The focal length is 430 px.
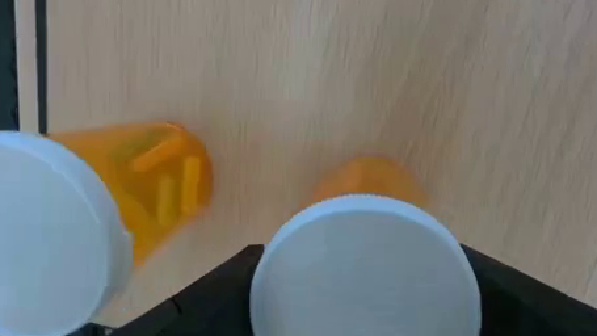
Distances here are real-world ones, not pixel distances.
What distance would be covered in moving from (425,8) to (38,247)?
116 millimetres

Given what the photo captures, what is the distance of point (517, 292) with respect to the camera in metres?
0.07

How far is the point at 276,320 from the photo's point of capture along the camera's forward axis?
0.268 feet

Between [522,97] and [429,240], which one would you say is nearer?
[429,240]

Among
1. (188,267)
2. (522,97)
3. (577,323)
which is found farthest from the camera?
(188,267)

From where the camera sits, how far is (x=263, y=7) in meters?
0.13

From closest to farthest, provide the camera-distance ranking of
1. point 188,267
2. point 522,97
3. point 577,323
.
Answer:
point 577,323, point 522,97, point 188,267

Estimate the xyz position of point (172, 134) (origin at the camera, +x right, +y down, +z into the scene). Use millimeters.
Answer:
(-41, -11, 140)

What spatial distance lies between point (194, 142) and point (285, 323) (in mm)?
81

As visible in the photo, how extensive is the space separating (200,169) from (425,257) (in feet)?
0.29

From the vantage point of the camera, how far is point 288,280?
8.1 cm

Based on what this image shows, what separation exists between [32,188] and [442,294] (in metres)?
0.08

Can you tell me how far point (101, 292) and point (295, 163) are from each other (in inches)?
2.98

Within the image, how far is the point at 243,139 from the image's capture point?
0.474ft

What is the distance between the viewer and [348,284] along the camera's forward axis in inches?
3.15

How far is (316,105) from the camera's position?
138 millimetres

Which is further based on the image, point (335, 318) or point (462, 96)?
point (462, 96)

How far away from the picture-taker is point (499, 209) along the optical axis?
136 mm

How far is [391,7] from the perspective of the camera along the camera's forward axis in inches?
5.04

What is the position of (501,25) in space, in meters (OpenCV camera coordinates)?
(0.060, -0.042, 0.124)

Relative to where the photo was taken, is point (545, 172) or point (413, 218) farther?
point (545, 172)

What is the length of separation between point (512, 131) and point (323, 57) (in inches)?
2.49

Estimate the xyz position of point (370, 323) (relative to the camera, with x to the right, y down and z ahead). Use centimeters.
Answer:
(1.4, 3.0, 8.1)
